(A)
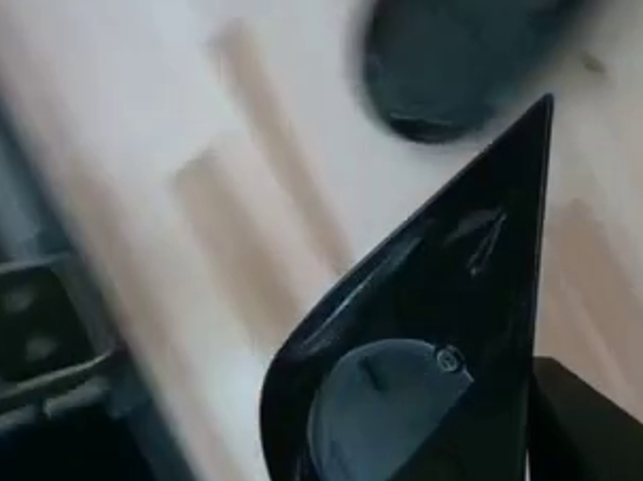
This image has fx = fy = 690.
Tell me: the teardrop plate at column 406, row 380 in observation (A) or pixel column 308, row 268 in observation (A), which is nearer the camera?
the teardrop plate at column 406, row 380 in observation (A)
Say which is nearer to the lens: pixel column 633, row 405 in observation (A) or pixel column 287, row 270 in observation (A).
pixel column 633, row 405 in observation (A)
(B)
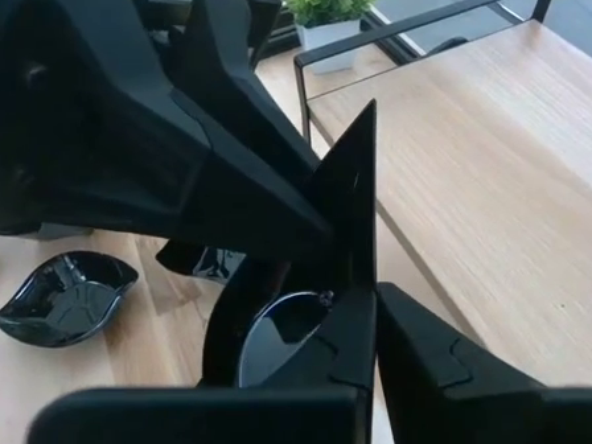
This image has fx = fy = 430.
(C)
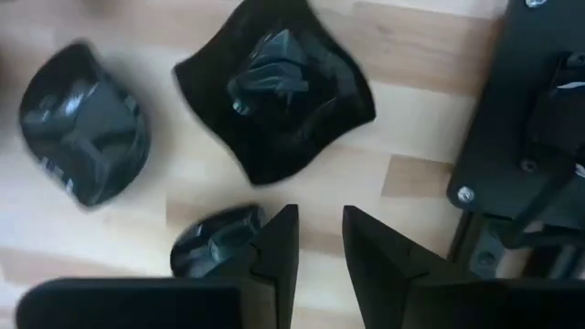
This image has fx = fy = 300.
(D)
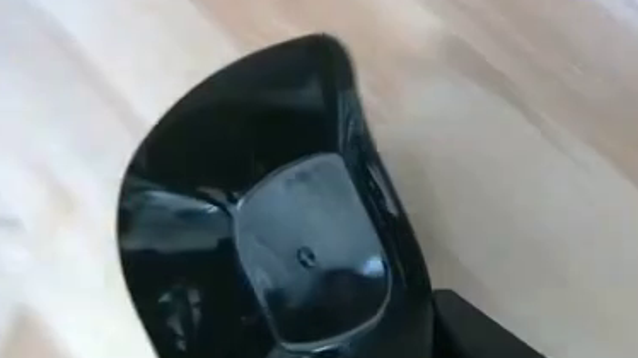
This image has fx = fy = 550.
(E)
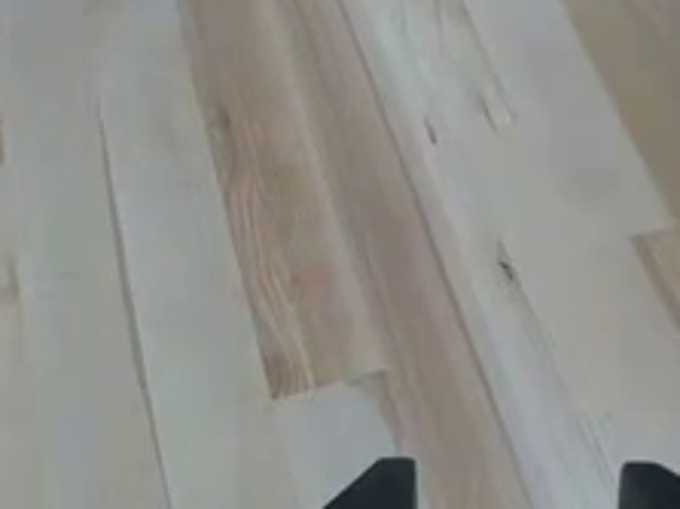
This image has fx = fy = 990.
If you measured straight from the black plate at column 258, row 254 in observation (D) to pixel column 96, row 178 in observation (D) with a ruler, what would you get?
3.8 inches
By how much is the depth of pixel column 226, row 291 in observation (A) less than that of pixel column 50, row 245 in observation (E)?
6.6 inches
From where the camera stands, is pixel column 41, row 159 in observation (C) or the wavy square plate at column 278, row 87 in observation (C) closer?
the wavy square plate at column 278, row 87 in observation (C)
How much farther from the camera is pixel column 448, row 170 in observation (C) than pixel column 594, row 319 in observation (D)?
2.5 inches
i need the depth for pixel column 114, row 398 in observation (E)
14.8 inches
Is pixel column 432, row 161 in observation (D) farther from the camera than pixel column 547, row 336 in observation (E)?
no
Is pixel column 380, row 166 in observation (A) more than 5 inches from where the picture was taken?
yes
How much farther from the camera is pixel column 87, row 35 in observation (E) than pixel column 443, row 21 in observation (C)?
12.6 inches
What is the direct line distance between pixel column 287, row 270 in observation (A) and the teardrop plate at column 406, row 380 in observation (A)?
5.1 inches
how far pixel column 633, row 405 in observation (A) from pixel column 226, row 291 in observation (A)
5.6 inches
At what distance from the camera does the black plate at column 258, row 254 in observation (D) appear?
5.3 inches
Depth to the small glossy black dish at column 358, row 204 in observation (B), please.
4.5 inches
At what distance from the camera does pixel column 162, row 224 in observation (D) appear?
5.5 inches
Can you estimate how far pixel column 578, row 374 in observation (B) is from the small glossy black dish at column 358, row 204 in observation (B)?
5.0 inches
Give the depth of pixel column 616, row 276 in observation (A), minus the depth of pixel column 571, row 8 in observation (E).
-12.0 inches
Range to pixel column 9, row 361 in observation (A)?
9.9 inches
